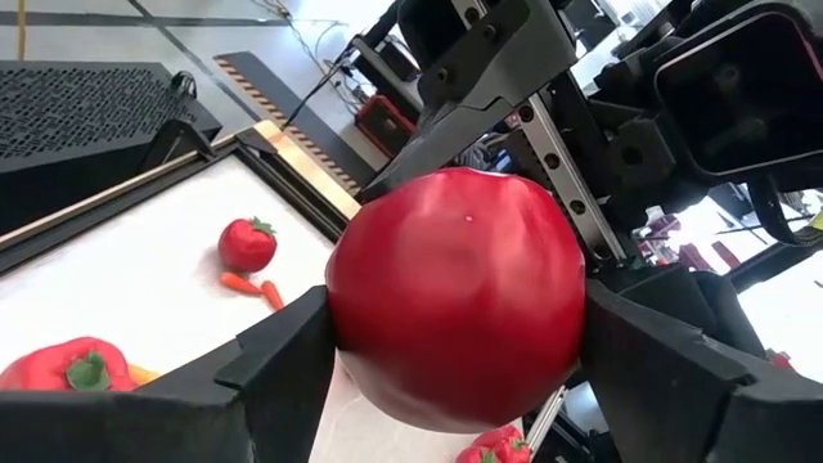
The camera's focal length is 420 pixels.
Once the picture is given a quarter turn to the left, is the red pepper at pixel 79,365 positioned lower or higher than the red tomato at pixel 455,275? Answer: lower
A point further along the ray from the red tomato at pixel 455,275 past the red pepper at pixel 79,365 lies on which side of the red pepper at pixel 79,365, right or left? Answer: left
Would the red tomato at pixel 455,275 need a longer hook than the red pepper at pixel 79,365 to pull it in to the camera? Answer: no
